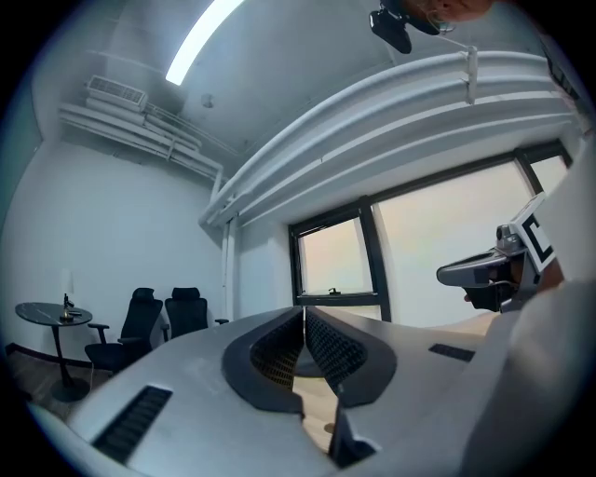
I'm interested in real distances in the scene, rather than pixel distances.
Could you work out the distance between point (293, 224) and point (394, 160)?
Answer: 1.20 metres.
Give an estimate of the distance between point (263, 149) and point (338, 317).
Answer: 1.12 metres.
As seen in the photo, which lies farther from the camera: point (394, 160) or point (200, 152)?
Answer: Point (200, 152).
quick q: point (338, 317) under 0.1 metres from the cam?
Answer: Yes.
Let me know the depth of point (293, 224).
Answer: 1.67 metres.
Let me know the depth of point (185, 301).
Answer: 1.27 metres.
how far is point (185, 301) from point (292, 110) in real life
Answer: 2.71 metres.
